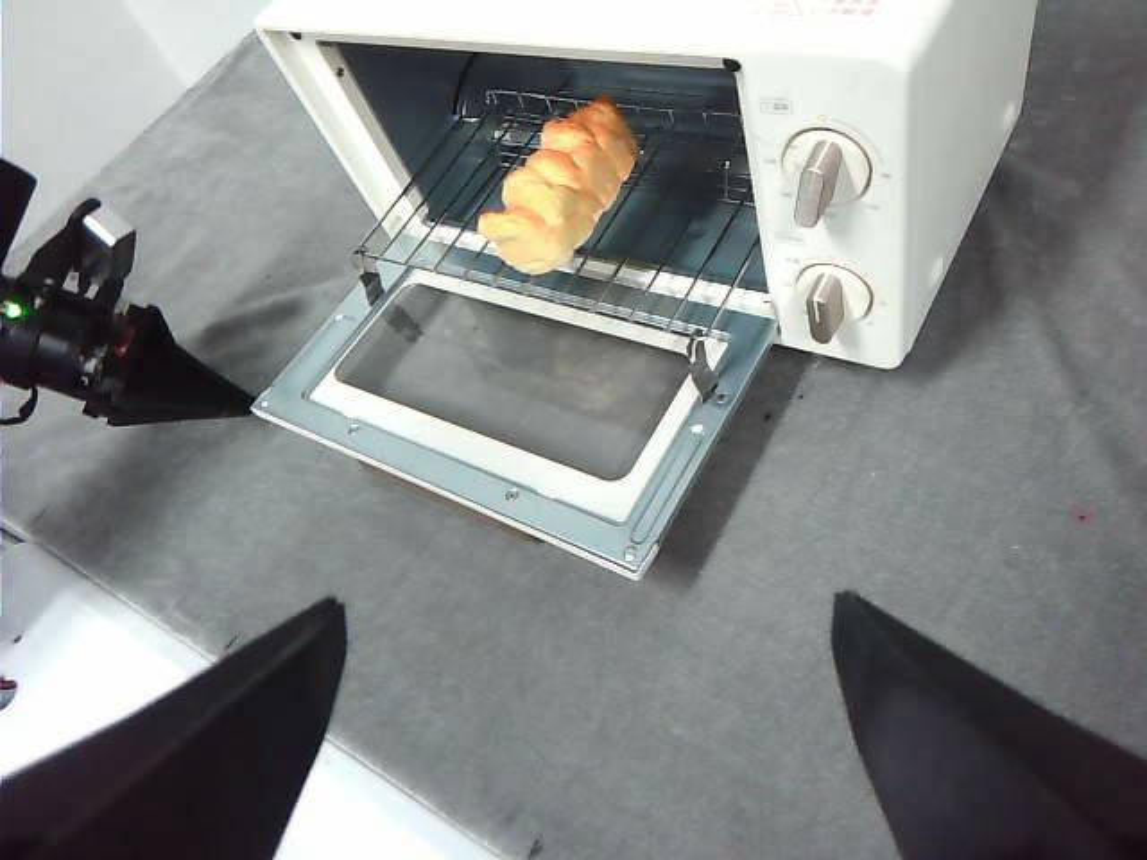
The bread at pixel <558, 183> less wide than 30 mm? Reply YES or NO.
NO
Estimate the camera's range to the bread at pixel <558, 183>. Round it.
about 43 cm
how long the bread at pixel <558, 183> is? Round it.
about 11 cm
